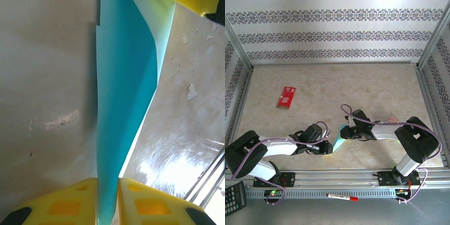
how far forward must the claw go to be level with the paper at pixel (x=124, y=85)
1.9 centimetres

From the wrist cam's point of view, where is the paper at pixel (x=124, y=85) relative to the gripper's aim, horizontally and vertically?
0.8 centimetres to the right, 4.5 centimetres up

